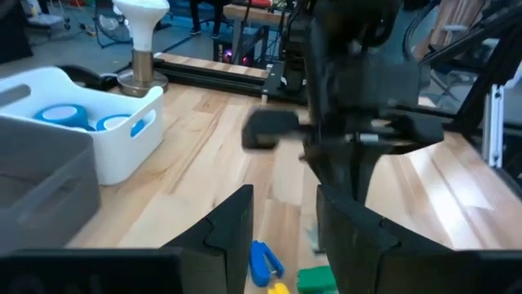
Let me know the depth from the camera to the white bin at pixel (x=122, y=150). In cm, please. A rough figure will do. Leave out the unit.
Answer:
30
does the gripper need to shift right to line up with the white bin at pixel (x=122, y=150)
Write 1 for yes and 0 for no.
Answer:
0
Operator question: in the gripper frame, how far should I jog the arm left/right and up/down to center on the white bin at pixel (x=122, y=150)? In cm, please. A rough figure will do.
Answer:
left 17, then down 5
